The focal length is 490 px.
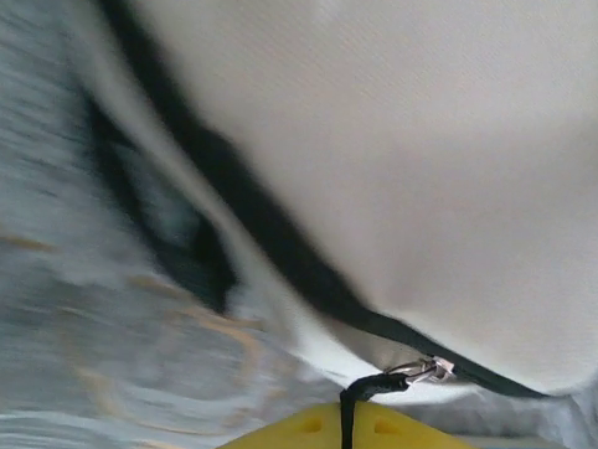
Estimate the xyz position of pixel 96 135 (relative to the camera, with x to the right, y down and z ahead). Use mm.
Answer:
(-45, -20, 113)

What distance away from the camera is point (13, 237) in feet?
0.352

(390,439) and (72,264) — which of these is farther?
(72,264)

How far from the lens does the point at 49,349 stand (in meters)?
0.113

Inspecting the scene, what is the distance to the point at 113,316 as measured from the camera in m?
0.119

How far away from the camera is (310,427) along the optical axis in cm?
8.0

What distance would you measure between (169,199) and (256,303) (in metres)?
0.038

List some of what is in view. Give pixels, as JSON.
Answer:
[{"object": "metal slider", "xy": [422, 372]}]

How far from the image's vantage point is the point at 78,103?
0.111 meters

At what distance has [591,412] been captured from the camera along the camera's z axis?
25.0cm

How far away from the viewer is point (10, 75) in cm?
10.4

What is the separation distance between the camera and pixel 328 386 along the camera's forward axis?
6.08 inches

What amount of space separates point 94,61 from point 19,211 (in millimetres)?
36

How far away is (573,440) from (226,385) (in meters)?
0.213

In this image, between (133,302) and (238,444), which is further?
(133,302)

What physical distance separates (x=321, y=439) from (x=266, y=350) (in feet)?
0.226

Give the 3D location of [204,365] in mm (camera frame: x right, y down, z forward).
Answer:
(-26, 38, 132)

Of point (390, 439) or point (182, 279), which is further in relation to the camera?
point (182, 279)
